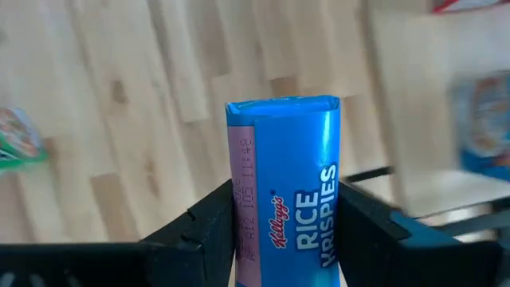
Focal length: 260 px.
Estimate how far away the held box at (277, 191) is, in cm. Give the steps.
Real size ≈ 3.3 cm
Edge pixels: (233, 191), (338, 191)
Size in pixels = 338 - 233 = 105 px
Distance = focal length × real size / size in pixels = 260 × 3.3 / 105 = 8.2 cm
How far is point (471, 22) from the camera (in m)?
0.204
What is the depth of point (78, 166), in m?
0.344
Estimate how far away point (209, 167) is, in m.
0.352
